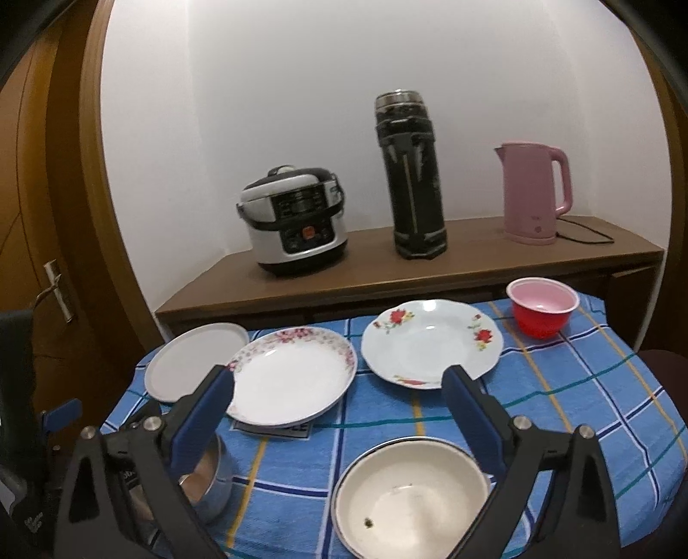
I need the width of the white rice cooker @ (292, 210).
20.2 centimeters.
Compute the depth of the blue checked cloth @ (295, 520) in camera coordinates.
15.8 centimeters.
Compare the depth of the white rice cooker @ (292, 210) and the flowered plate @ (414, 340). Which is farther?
The white rice cooker.
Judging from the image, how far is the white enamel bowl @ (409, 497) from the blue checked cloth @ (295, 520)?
9.7 centimeters.
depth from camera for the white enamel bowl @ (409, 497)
16.4 centimeters.
